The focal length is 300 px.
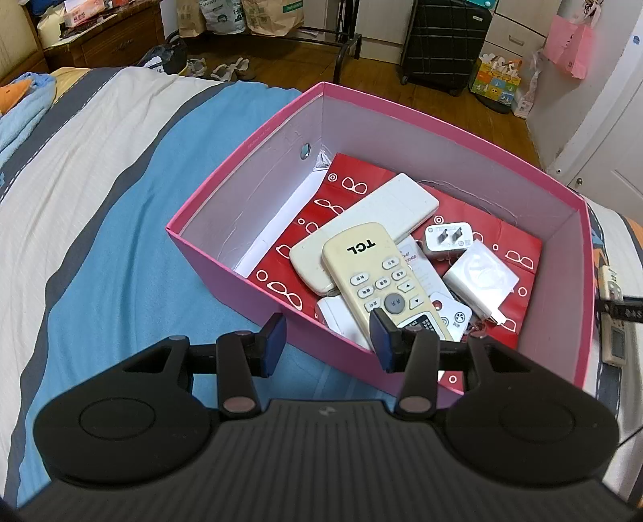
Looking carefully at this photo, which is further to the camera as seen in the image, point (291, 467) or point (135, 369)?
point (135, 369)

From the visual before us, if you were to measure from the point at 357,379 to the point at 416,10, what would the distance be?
4.664 ft

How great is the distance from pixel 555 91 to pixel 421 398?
1.658 meters

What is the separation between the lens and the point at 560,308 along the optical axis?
186 millimetres

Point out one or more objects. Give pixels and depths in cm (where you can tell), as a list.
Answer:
- cream TCL remote [373, 269]: 23.1 cm
- pink box [249, 281]
- long white remote [385, 209]: 26.0 cm
- white charger [478, 281]: 23.1 cm
- black suitcase [442, 40]: 105.6 cm
- striped bedspread [100, 200]: 29.5 cm

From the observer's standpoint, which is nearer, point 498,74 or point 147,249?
point 147,249

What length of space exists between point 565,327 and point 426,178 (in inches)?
7.55

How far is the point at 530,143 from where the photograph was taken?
3.971 feet

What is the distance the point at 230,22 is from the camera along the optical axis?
106.1 cm

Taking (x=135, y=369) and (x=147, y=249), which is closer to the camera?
(x=135, y=369)

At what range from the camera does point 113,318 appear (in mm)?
228

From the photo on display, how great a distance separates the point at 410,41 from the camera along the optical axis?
3.624 feet

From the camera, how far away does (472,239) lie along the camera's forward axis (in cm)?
26.2

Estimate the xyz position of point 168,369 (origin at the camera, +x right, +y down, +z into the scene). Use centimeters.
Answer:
(-4.1, 3.1, 6.7)

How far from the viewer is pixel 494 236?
0.852 feet

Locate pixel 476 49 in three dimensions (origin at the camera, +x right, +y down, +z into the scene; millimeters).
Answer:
(710, -941, 1041)

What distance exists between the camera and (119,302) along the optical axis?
9.31 inches

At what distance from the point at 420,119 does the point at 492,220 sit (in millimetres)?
122
